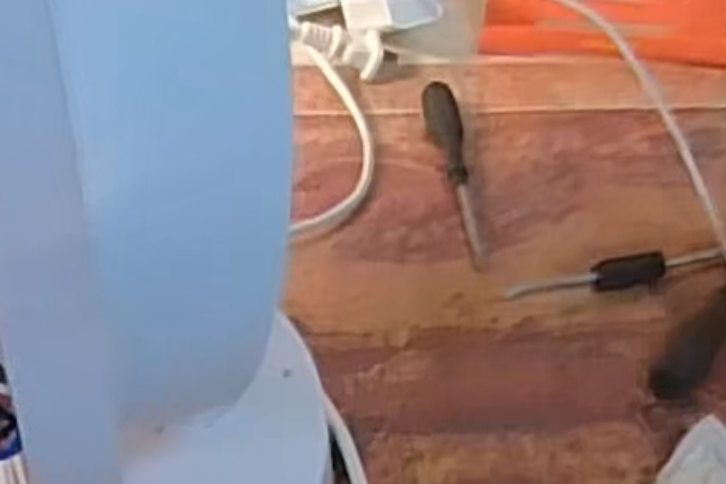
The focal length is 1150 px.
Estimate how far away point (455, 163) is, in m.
0.535
